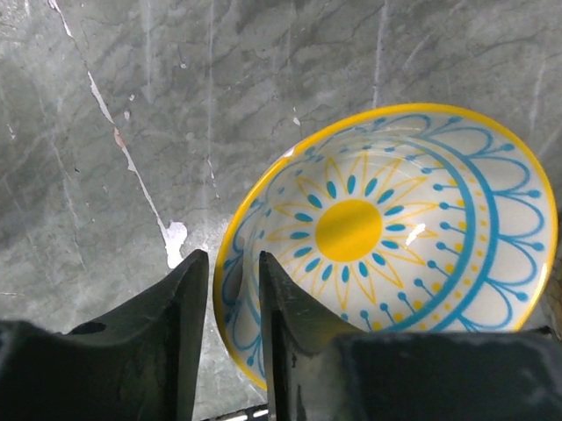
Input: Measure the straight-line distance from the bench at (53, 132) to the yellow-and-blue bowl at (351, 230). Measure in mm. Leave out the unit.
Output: 152
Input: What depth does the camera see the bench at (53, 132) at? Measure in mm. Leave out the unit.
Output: 177
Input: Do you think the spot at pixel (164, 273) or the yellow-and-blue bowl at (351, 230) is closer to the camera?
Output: yellow-and-blue bowl at (351, 230)
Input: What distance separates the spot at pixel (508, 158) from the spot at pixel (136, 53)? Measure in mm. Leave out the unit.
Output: 156
